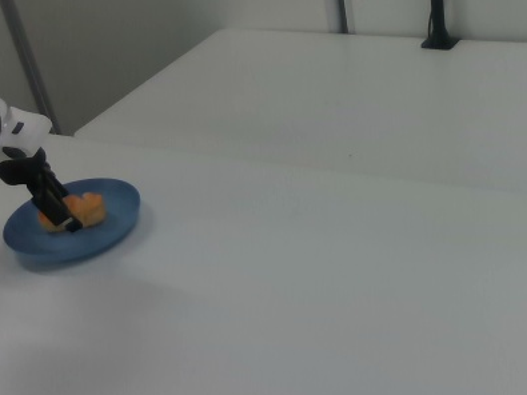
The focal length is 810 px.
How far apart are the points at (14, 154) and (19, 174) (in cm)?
5.8
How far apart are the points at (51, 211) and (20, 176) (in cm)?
6.7
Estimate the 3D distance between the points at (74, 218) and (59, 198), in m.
0.042
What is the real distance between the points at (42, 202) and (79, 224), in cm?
9.1
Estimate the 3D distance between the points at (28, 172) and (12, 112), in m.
0.093
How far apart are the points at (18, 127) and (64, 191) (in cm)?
21.5
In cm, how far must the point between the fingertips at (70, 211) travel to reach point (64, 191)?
4.5
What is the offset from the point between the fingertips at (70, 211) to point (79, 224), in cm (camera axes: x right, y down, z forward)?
2.8, 2.1, -3.6
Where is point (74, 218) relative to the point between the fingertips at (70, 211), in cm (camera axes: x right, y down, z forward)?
2.3, 1.0, -4.8
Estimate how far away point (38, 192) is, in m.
1.211
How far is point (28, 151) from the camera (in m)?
1.132
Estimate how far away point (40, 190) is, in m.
1.213
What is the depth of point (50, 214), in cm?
122.0
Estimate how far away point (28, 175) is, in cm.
120.4
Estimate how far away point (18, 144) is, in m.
1.131
